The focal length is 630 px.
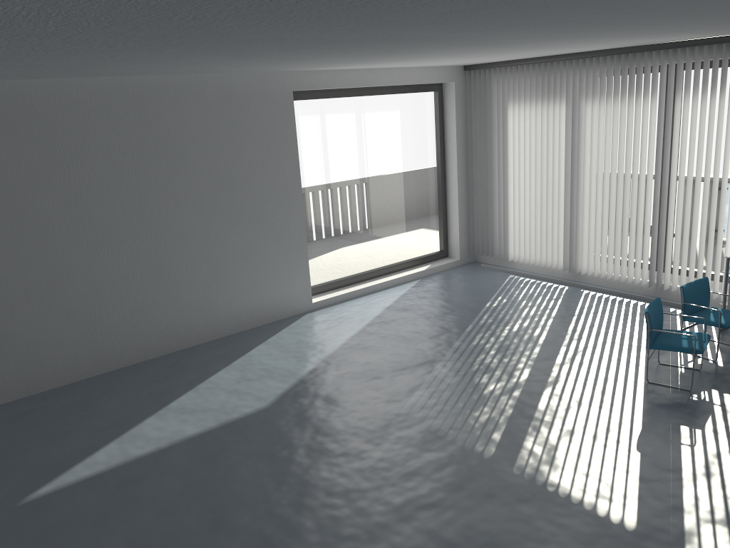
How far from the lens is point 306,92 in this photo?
8534mm

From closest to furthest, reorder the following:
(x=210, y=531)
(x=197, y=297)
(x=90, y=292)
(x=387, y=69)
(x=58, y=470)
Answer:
(x=210, y=531)
(x=58, y=470)
(x=90, y=292)
(x=197, y=297)
(x=387, y=69)

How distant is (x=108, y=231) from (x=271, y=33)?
4.05 m

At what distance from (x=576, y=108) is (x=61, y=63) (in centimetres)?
652

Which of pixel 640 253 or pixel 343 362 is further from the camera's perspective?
pixel 640 253

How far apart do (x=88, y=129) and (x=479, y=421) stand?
4944 mm

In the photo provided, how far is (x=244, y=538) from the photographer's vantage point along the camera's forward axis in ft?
14.0

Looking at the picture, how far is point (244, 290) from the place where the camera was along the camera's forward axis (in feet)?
26.7

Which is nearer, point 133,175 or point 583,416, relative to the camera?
point 583,416

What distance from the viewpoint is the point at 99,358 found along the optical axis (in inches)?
280

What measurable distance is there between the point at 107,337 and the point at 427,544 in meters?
4.62

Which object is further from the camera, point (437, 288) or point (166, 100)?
point (437, 288)

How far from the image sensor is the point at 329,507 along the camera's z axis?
4.52 m

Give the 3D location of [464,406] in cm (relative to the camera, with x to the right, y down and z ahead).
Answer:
(92, 122, 584)

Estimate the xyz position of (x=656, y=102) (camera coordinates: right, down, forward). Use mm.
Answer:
(3622, -2127, 7844)

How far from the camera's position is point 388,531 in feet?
13.9

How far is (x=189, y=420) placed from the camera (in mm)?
5939

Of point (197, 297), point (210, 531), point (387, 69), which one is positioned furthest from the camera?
point (387, 69)

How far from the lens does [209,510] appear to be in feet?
15.0

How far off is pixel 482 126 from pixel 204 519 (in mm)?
7384

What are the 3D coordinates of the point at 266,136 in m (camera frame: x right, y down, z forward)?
(-1.24, -1.73, 7.98)

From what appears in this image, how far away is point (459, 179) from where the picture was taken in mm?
10296

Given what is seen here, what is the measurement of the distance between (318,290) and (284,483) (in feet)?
15.0
